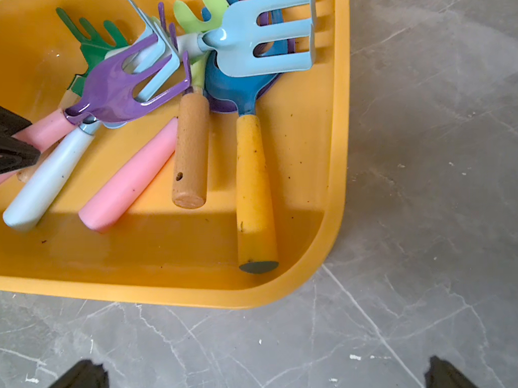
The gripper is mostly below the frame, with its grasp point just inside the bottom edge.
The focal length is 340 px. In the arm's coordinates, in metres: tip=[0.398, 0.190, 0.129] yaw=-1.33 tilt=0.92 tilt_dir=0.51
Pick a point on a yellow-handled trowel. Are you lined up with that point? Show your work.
Yellow-handled trowel: pixel (253, 194)
Going straight down, the gripper lands at: (320, 360)
Error right in the image ≈ -0.031 m
Error up in the image ≈ 0.089 m
Image right, in the arm's axes = (cos(yaw), sin(yaw)) = (cos(-1.33), sin(-1.33)) = (0.238, -0.971)
Image up, in the arm's axes = (-sin(yaw), cos(yaw)) = (0.971, 0.238)
Move = error right × image right + error up × image up = -0.031 × (0.238, -0.971) + 0.089 × (0.971, 0.238) = (0.079, 0.051) m
Target = tip + move = (0.398, 0.190) + (0.079, 0.051) = (0.477, 0.241) m
Distance to move = √(0.079² + 0.051²) = 0.094 m
Lined up (within 0.02 m)? 0.094 ≥ 0.02, so no
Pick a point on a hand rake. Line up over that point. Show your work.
Hand rake: pixel (121, 89)
Going straight down, the gripper lands at: (320, 360)
Error right in the image ≈ -0.127 m
Error up in the image ≈ 0.170 m
Image right, in the arm's axes = (cos(yaw), sin(yaw)) = (cos(-1.33), sin(-1.33)) = (0.238, -0.971)
Image up, in the arm's axes = (-sin(yaw), cos(yaw)) = (0.971, 0.238)
Move = error right × image right + error up × image up = -0.127 × (0.238, -0.971) + 0.170 × (0.971, 0.238) = (0.135, 0.164) m
Target = tip + move = (0.398, 0.190) + (0.135, 0.164) = (0.533, 0.354) m
Distance to move = √(0.135² + 0.164²) = 0.212 m
Lined up already (within 0.02 m)? 0.212 ≥ 0.02, so no
